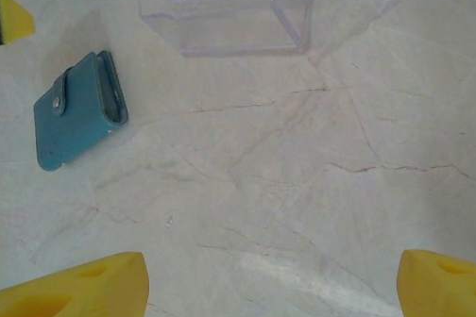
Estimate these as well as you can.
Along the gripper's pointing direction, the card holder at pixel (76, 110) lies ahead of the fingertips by 22.1 cm.
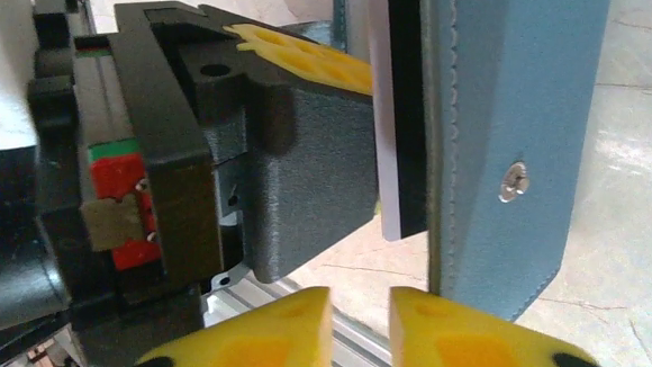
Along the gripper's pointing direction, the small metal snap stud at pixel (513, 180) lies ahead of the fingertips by 1.5 cm.
